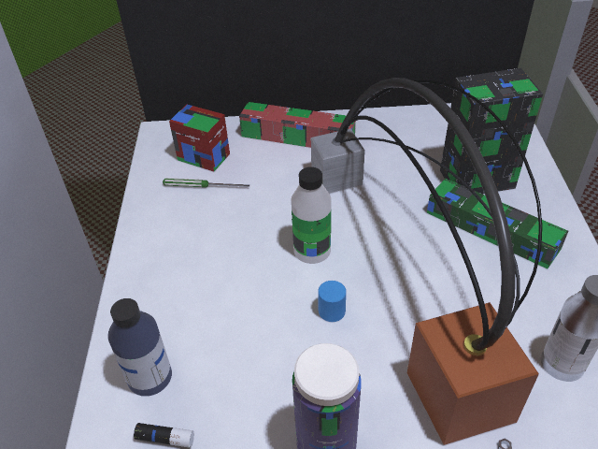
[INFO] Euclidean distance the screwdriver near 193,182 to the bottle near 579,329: 0.586 m
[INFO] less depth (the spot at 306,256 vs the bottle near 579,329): the bottle near 579,329
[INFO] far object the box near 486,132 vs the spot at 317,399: the box near 486,132
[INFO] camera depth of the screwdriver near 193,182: 0.984 m
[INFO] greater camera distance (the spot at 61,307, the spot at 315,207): the spot at 61,307
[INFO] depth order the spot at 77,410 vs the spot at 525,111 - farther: the spot at 525,111
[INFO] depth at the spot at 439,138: 1.058 m
